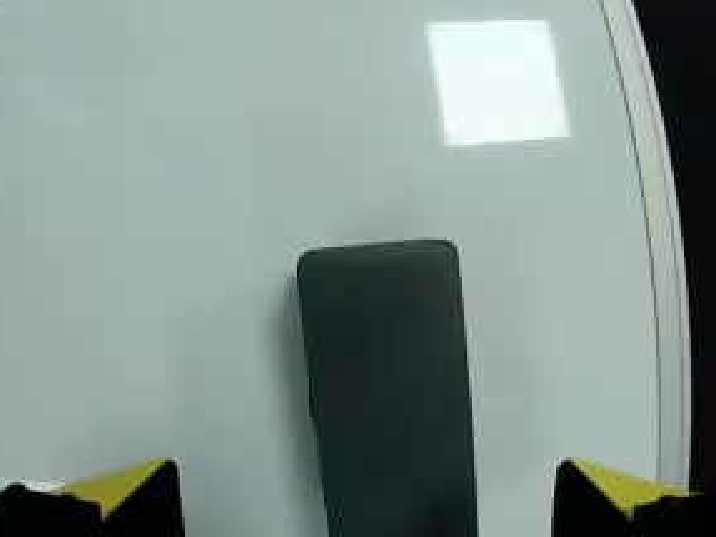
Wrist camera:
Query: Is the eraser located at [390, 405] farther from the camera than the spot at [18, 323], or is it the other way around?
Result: The spot at [18, 323] is deeper.
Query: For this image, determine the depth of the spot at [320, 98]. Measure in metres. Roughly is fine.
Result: Looks like 0.19 metres.
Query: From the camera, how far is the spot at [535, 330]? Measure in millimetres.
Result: Its depth is about 190 millimetres.
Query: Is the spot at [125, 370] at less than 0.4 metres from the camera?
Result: yes
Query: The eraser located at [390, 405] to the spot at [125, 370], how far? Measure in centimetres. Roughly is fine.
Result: It's about 11 centimetres.
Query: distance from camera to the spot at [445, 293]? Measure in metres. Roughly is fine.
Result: 0.15 metres.
